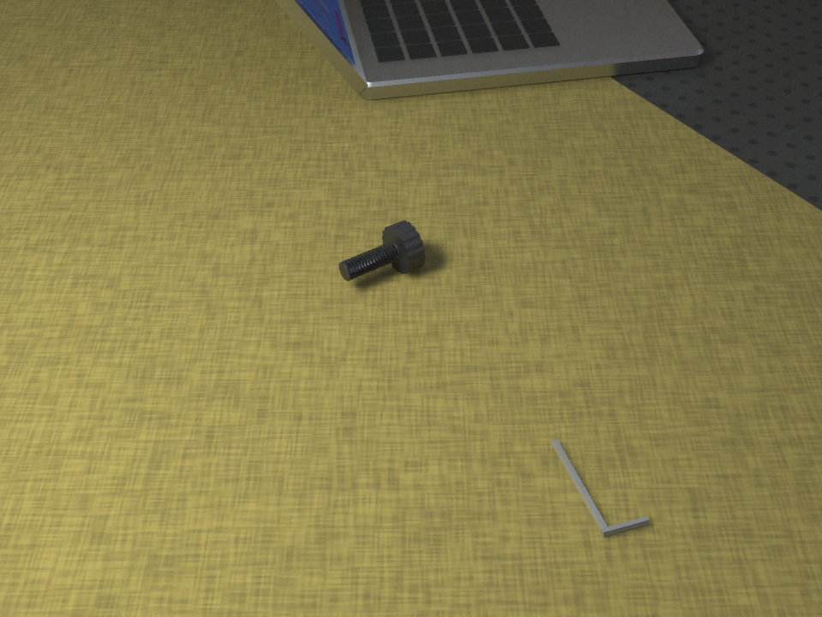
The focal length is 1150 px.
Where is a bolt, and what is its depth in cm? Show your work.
Position in the image: (393, 251)
Endpoints: (340, 272), (421, 240)
Size in the image = sqrt((421 - 340)^2 + (272 - 240)^2) = 87 px
True size ≈ 4.1 cm
Depth = focal length * true size / size in the image = 1150 * 4.1 / 87 = 54.2 cm
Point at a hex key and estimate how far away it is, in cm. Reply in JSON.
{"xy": [591, 502], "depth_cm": 43.9}
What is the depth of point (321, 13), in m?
0.664
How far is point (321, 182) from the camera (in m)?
0.612
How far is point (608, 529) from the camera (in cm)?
42.9
